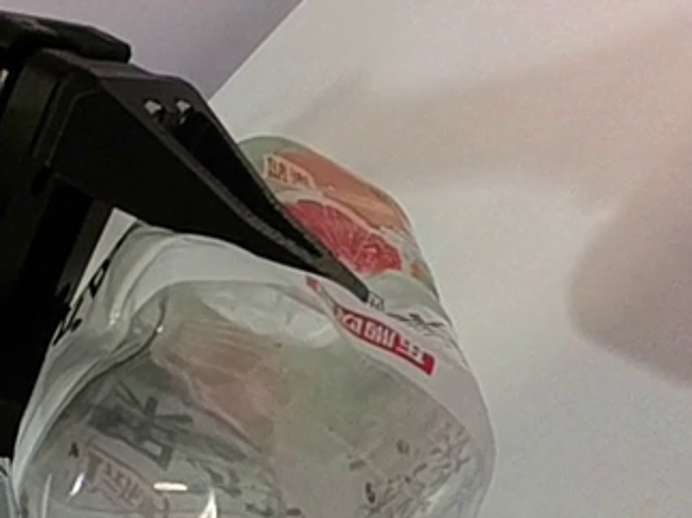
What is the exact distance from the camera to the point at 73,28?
163mm

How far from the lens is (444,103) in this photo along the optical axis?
51.3cm

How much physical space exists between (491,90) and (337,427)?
41.0cm

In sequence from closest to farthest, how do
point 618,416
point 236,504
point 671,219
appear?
point 236,504
point 618,416
point 671,219

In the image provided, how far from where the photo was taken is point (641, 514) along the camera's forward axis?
306 millimetres

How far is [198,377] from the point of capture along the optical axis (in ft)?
0.378

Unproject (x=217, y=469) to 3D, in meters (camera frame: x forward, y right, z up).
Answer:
(0.109, -0.020, -0.033)

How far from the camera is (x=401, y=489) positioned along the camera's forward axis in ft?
0.407

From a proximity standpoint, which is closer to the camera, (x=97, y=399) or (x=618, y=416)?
(x=97, y=399)

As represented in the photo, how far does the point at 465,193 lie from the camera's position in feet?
1.521

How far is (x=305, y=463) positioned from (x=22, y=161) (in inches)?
3.22

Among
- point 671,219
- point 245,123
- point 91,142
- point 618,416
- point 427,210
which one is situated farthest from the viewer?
point 245,123

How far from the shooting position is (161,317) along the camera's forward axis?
0.117 m

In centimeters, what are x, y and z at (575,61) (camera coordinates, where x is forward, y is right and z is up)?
(45.6, 15.2, 13.0)

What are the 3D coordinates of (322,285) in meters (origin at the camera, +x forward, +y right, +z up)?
(0.135, -0.004, -0.005)

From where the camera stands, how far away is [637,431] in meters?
0.327

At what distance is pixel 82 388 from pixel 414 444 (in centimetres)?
5.8

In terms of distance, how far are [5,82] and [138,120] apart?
0.031 metres

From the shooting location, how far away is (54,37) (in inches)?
5.64

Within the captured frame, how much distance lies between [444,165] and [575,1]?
0.155 m

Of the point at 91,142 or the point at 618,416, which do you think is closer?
the point at 91,142

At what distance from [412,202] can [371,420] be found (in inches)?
14.78

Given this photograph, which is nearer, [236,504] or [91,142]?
[236,504]
